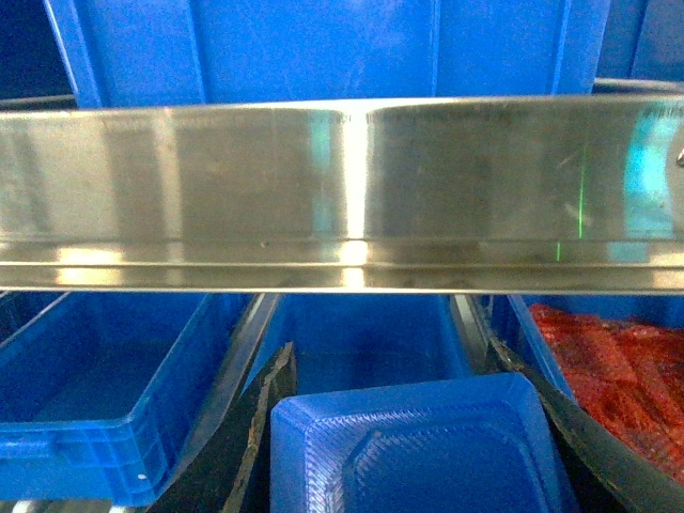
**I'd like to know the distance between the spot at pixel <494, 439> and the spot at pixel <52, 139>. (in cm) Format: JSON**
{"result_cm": 24.0}

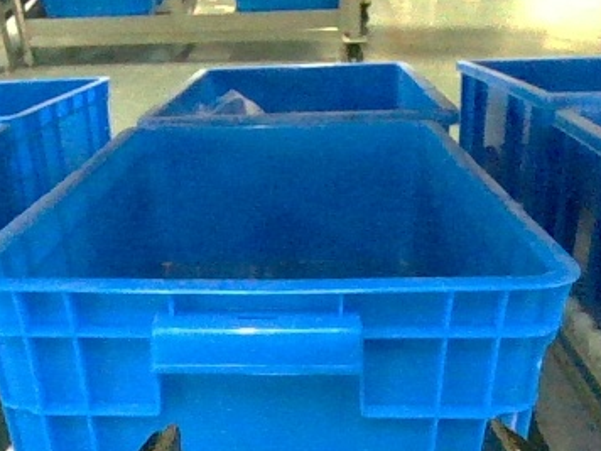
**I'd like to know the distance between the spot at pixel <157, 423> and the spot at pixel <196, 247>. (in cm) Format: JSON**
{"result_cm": 41.3}

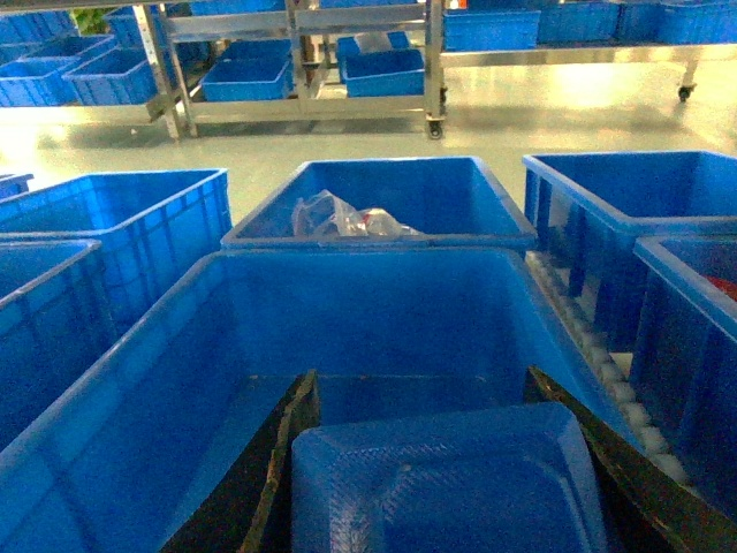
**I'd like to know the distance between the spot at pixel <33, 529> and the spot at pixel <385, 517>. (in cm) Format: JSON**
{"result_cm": 26.8}

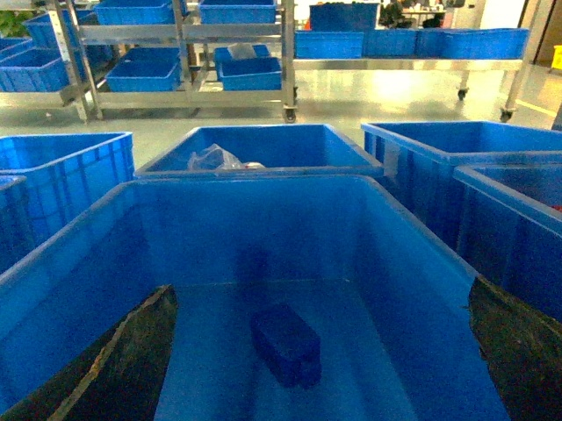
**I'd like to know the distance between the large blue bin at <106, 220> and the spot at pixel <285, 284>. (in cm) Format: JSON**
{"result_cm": 24.3}

